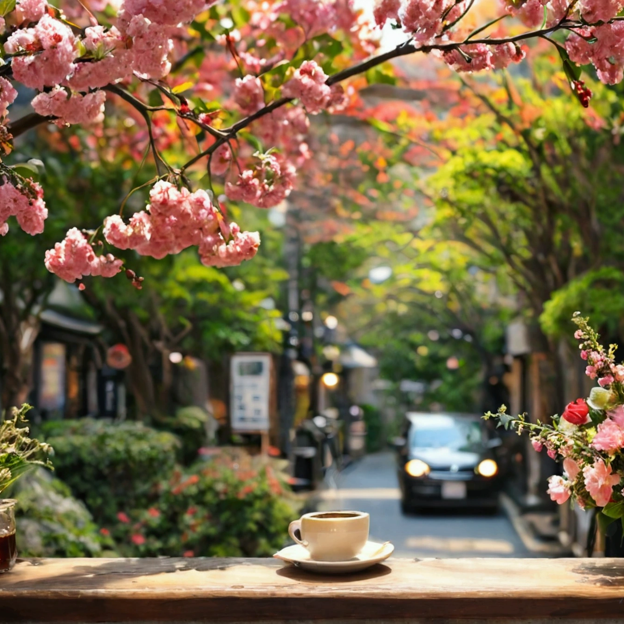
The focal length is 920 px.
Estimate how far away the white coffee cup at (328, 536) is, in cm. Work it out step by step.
Edges: (288, 533), (368, 533)
Actual size ≈ 22.9 cm
Apparent size = 368 - 288 = 80 px
Depth = focal length · actual size / apparent size = 920 · 22.9 / 80 = 263.4 cm
